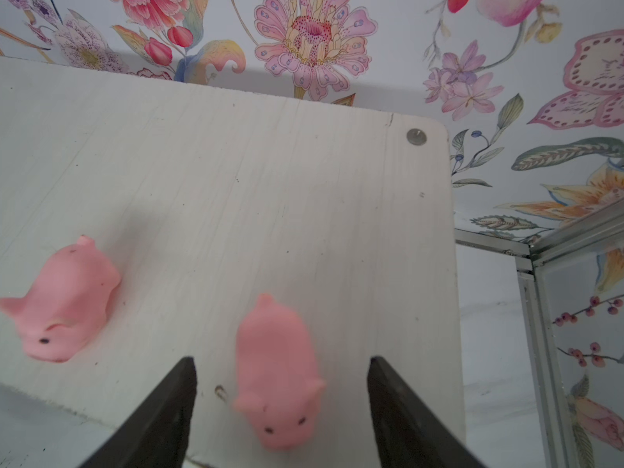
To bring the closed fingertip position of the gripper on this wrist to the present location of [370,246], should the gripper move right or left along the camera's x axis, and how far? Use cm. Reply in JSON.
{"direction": "right", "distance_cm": 4.1}

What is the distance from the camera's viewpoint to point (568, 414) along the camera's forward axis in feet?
1.583

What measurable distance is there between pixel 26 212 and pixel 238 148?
13.2cm

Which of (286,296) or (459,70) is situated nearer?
(286,296)

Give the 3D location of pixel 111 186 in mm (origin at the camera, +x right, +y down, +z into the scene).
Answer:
(-124, -28, 147)

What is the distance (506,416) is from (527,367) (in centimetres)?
8.1

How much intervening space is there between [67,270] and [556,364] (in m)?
0.687

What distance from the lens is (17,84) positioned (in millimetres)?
180

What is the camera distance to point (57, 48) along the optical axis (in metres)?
0.371

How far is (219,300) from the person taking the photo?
0.125 meters

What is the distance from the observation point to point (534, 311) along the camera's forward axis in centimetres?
52.2

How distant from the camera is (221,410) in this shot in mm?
106

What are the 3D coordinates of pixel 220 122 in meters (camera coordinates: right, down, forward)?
(-0.064, -0.073, 0.174)

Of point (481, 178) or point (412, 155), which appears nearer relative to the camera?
point (412, 155)

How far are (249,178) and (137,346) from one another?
0.329ft

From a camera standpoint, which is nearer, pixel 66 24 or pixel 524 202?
pixel 66 24

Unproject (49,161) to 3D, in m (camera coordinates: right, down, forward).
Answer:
(-0.174, -0.045, 0.152)

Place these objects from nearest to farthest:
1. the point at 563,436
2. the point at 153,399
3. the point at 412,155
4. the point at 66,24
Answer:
1. the point at 153,399
2. the point at 412,155
3. the point at 66,24
4. the point at 563,436

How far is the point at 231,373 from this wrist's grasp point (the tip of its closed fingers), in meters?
0.030

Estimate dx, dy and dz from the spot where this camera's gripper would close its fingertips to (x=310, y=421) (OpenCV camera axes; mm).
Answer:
(10, 12, -4)

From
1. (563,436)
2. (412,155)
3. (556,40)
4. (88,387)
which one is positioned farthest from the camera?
(563,436)

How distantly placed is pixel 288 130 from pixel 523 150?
0.394 meters

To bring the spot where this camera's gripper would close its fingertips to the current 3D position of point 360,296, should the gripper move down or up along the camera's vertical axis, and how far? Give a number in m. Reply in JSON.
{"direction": "up", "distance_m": 0.020}

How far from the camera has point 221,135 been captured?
0.169 metres

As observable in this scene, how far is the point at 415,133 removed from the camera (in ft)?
0.583

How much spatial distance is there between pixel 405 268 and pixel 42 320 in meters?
0.159

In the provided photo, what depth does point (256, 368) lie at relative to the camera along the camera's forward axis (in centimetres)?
9.3
